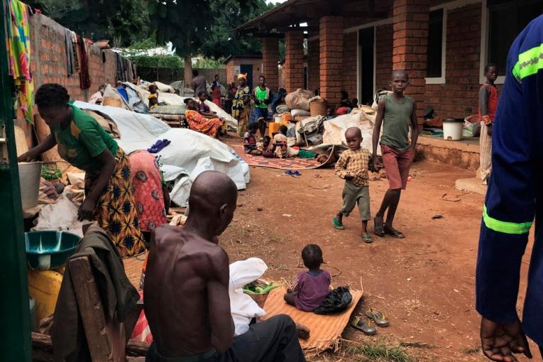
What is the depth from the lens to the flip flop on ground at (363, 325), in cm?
349.8
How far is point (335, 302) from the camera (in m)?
3.592
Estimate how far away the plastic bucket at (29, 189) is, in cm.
387.3
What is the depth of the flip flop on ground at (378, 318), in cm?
359.4
